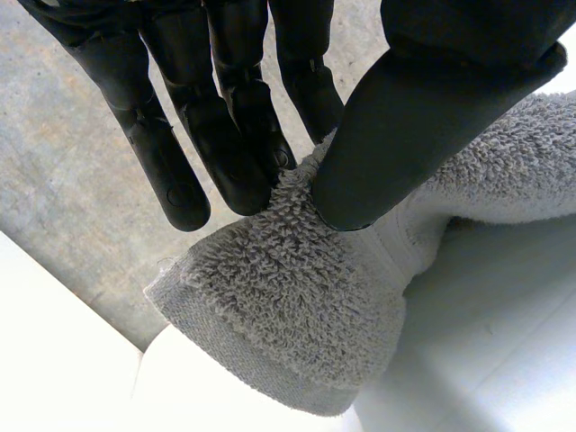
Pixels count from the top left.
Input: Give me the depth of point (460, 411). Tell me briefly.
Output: The camera is 21.7 cm from point (460, 411).
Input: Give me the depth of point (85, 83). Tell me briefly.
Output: The camera is 60.4 cm from point (85, 83).
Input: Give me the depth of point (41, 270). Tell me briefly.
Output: The camera is 61.7 cm from point (41, 270).
